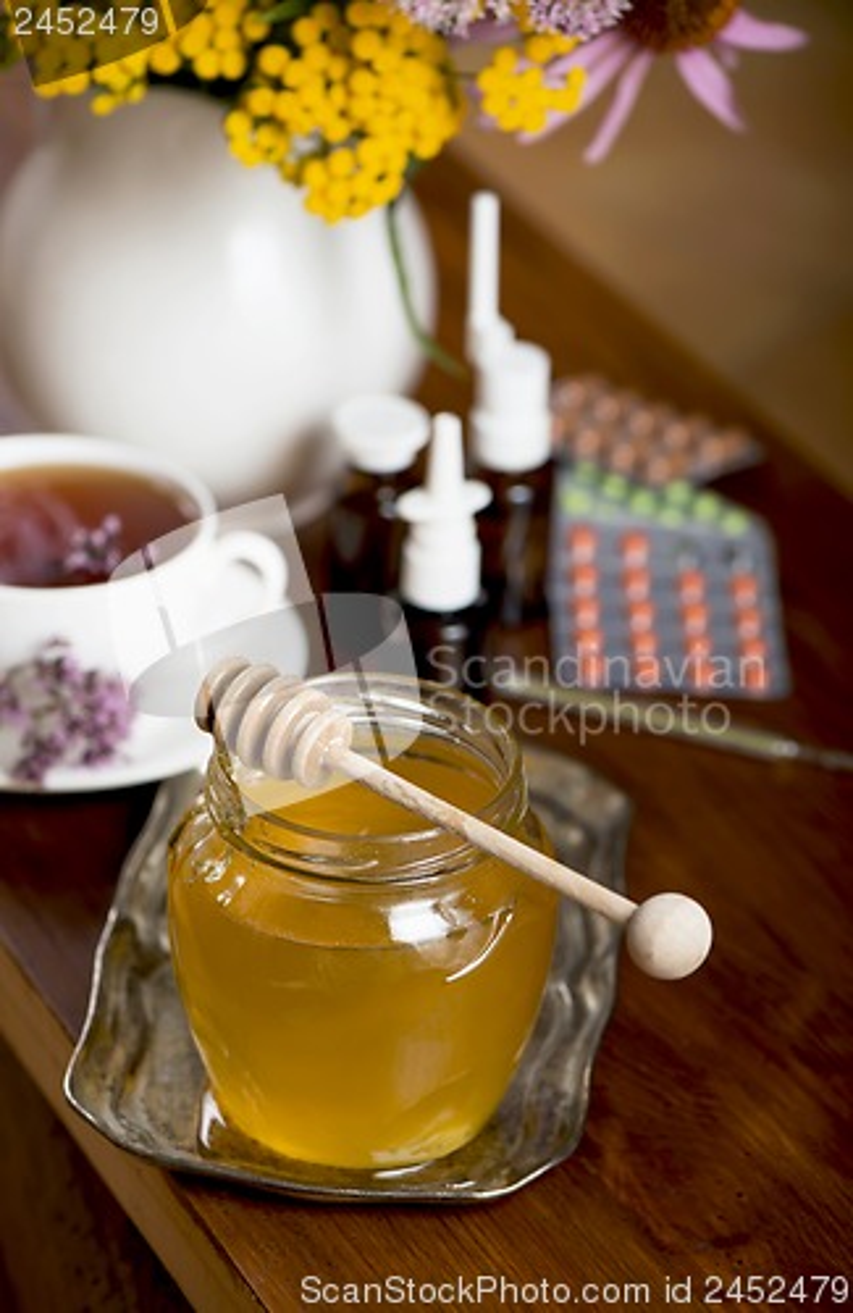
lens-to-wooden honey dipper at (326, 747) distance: 639 millimeters
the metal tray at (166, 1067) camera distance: 697 millimeters
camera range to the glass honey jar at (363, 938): 641 millimeters
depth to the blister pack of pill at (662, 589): 876 millimeters
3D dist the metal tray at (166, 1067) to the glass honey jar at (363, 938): 79 millimeters
